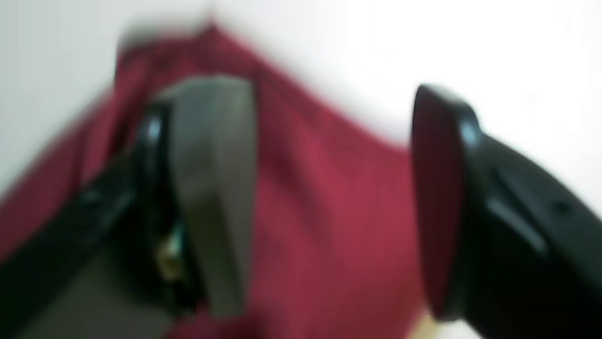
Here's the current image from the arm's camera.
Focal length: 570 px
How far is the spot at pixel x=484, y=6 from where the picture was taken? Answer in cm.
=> 23.4 centimeters.
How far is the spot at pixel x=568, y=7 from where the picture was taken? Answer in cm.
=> 22.7 centimeters.
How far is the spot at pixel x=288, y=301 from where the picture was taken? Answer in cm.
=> 21.5 centimeters.
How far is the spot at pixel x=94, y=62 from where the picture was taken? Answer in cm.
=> 26.1 centimeters.
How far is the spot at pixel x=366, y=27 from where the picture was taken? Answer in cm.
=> 24.1 centimeters.
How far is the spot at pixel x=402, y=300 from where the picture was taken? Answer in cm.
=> 20.6 centimeters.
